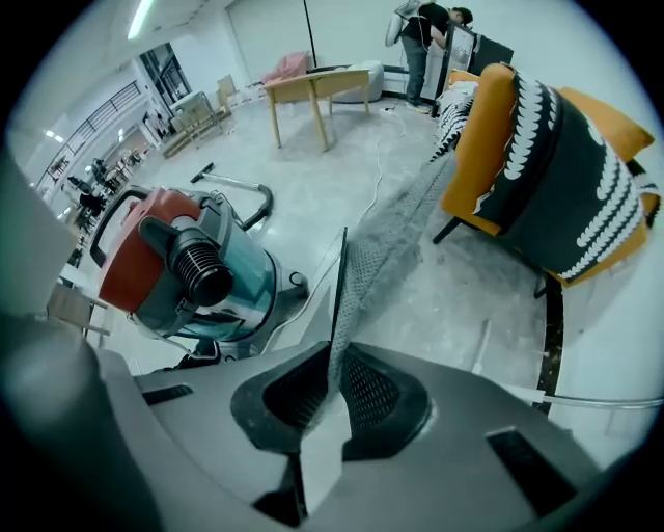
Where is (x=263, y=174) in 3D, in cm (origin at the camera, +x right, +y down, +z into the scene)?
(-43.1, -59.1, 85.3)

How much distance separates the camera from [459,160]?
0.891 ft

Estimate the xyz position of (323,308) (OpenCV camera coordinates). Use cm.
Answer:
(-2.7, 12.5, 48.4)

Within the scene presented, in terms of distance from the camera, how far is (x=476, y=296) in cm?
42.7

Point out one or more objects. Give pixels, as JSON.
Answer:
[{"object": "orange sofa", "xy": [485, 137]}, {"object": "red-topped vacuum cleaner", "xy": [175, 275]}, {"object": "grey fabric bag", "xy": [380, 244]}]

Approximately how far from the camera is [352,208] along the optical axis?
0.636 meters

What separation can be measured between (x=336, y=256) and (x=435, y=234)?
39.5 centimetres

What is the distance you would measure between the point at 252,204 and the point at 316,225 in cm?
40.4

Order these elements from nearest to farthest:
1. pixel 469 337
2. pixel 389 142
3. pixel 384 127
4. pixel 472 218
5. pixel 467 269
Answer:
pixel 472 218 → pixel 469 337 → pixel 467 269 → pixel 389 142 → pixel 384 127

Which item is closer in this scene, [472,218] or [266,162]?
[472,218]

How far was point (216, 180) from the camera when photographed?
36.49 inches

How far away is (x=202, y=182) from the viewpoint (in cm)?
98.7

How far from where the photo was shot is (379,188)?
2.195 feet

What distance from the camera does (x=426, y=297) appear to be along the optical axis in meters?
0.456

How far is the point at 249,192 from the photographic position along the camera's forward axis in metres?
0.783

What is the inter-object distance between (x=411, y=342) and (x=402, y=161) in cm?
90.5

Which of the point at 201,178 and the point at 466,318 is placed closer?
the point at 466,318

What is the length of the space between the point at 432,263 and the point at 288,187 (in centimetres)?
74.7
